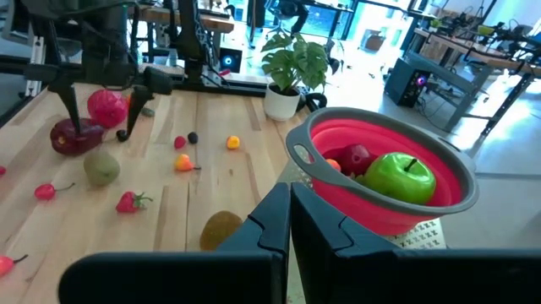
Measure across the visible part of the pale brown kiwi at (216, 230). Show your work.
True size ≈ 6.5 cm
Edge pixels: (200, 246), (233, 214)
Apparent size = sqrt((233 - 200)^2 + (246 - 214)^2) = 46 px
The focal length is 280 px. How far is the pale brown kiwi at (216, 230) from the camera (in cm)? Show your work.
Distance = focal length * true size / apparent size = 280 * 6.5 / 46 = 39.6 cm
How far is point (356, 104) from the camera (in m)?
3.243
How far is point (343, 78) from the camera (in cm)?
390.1
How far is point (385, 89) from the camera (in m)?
3.792
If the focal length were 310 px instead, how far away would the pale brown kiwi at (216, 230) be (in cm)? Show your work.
Distance = focal length * true size / apparent size = 310 * 6.5 / 46 = 43.8 cm
